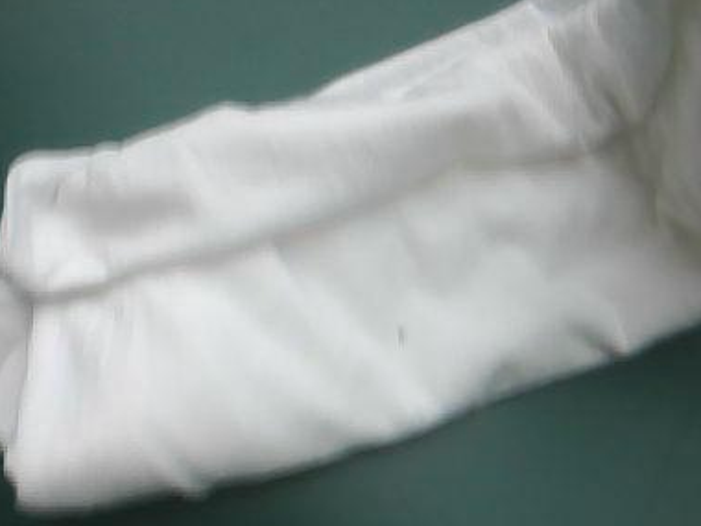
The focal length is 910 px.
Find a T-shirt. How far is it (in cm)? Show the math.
Position in the image: (349, 334)
Endpoints: (412, 48), (523, 389)
Size in the image = √((523 − 412)² + (389 − 48)²) = 359 px
True size ≈ 12.8 cm
Distance = focal length × true size ÷ size in the image = 910 × 12.8 ÷ 359 = 32.4 cm
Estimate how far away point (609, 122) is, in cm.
31.7
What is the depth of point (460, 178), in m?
0.317
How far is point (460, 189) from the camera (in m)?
0.316
